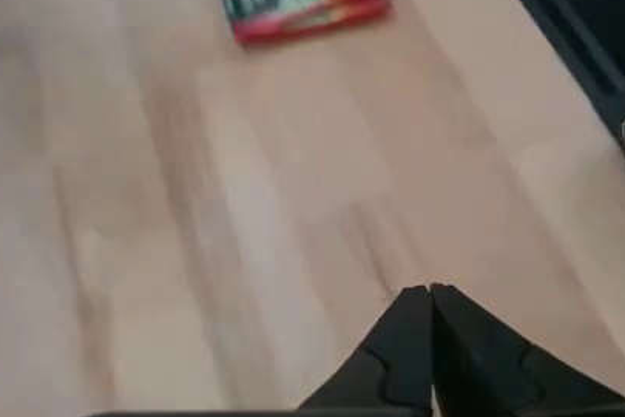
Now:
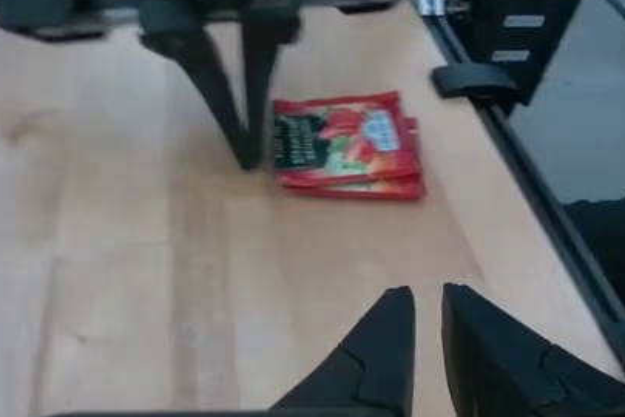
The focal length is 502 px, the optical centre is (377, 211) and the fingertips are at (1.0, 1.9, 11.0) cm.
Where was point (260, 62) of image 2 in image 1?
out of view
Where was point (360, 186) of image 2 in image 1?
[318, 17]
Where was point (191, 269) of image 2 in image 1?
[174, 149]
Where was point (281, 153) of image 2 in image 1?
[231, 3]
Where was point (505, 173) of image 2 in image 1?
out of view
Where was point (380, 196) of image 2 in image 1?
[343, 23]
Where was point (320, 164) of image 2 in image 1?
[272, 4]
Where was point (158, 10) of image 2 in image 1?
out of view
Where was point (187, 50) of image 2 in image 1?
out of view
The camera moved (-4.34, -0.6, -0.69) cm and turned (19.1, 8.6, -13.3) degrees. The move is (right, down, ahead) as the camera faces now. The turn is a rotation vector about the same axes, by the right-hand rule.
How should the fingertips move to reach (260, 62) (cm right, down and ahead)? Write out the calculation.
Match in image 1: out of view, so can't triangulate
Depth ≈ 24.3 cm
Right of the camera = (x - centre x) × depth / focal length = (260 - 377) × 24.3 / 502 = -5.7 cm
Down from the camera = (y - centre y) × depth / focal length = (62 - 211) × 24.3 / 502 = -7.2 cm
From the fingertips = (right, down, depth) - fingertips = (-5.7, -7.2, 24.3) - (1.0, 1.9, 11.0) = (-6.7, -9.1, 13.3) cm
Between the fingers? no
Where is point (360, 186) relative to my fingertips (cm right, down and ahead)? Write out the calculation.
Match in image 1: (318, 17)
Lens distortion: small
With the camera's turn undone = (318, 17) rotated by (-19.1, -8.6, 13.3) degrees = (272, 174)
Parallax in x = 272 - 360 = -88 px
Pixels from centre = 272 - 377 = -105 px
Depth = (focal length × move right - pixels from centre × move ahead) / parallax = (502 × (-4.34) - (-105) × (-0.69)) / (-88) = (-2178.68 - 72.45) / (-88) = -2251.13 / (-88) = 25.6 cm
Right of the camera = (x - centre x) × depth / focal length = (360 - 377) × 25.6 / 502 = -0.9 cm
Down from the camera = (y - centre y) × depth / focal length = (186 - 211) × 25.6 / 502 = -1.3 cm
From the fingertips = (right, down, depth) - fingertips = (-0.9, -1.3, 25.6) - (1.0, 1.9, 11.0) = (-1.9, -3.2, 14.6) cm
Between the fingers? no
